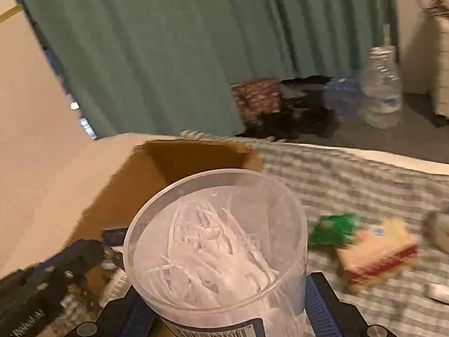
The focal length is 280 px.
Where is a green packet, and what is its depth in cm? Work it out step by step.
Location: (336, 228)
Endpoints: (331, 214), (334, 248)
Size in the image = √((334 - 331)² + (248 - 214)²) = 34 px
True size ≈ 4.7 cm
Depth = focal length · true size / size in the image = 280 · 4.7 / 34 = 38.7 cm
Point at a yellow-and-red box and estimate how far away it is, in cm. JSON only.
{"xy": [380, 256], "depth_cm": 33.4}
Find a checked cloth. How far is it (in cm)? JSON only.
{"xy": [443, 324], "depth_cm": 26.1}
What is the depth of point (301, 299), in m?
0.102
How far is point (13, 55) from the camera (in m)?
0.550
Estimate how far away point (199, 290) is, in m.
0.086
